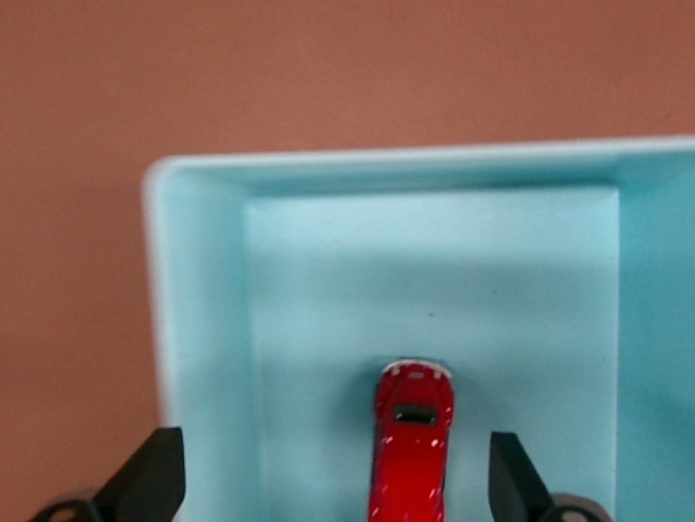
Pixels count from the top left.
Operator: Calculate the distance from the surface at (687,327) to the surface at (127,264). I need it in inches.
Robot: 12.2 inches
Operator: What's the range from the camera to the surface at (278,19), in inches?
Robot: 11.9 inches
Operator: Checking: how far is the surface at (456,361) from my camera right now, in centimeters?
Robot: 31.4 centimeters
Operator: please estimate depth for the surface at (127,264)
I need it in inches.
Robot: 12.9 inches
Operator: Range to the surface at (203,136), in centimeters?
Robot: 31.4 centimeters
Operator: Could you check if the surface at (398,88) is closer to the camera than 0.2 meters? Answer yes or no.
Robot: no
